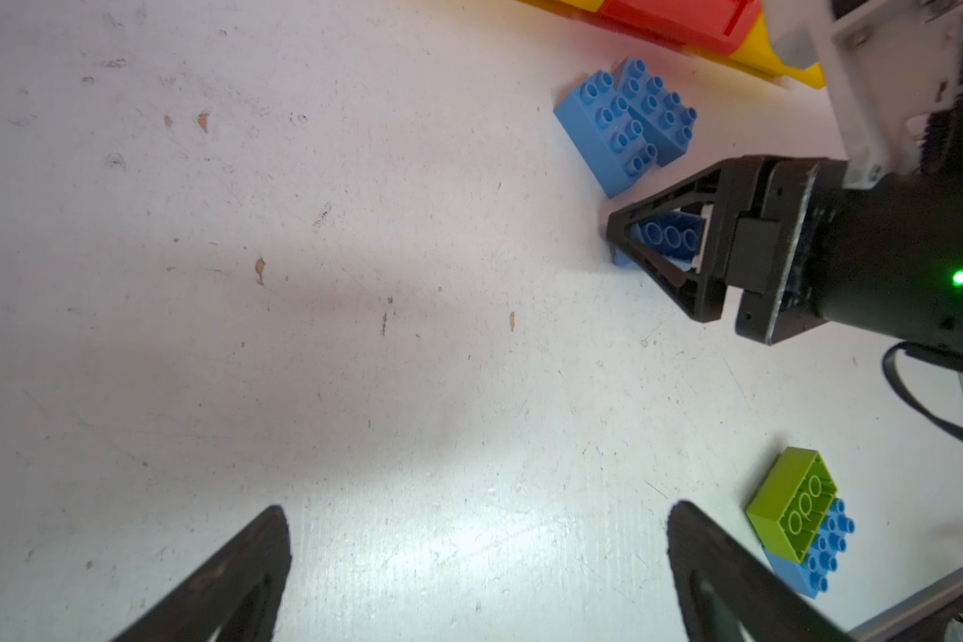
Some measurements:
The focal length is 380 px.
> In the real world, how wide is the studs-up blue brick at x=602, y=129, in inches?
1.5
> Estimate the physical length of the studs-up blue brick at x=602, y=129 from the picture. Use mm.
61
